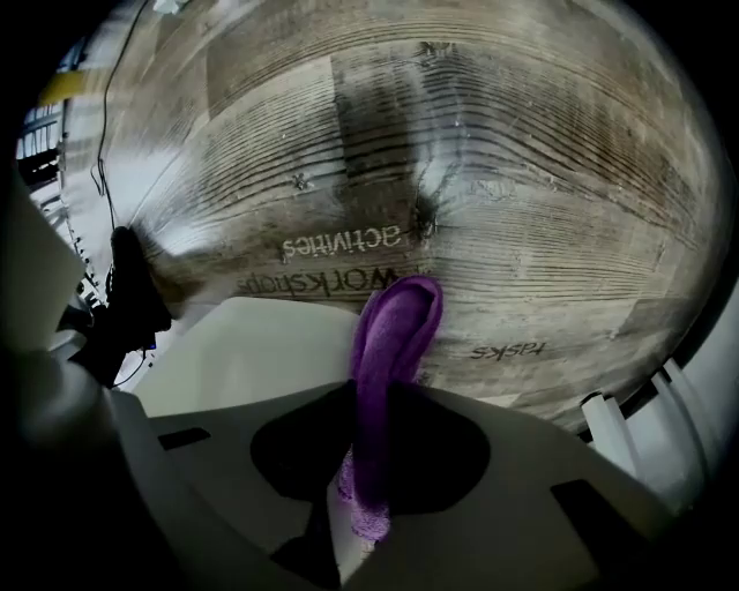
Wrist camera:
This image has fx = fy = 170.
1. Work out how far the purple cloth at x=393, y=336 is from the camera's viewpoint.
10.3 cm
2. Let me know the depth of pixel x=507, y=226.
10.2 cm
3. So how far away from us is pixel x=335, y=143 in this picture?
9.1 cm
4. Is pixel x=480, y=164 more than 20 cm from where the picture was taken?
no
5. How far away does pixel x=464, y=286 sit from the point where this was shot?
13.5 cm
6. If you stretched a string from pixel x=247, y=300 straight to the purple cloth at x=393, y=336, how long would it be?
18.2 cm
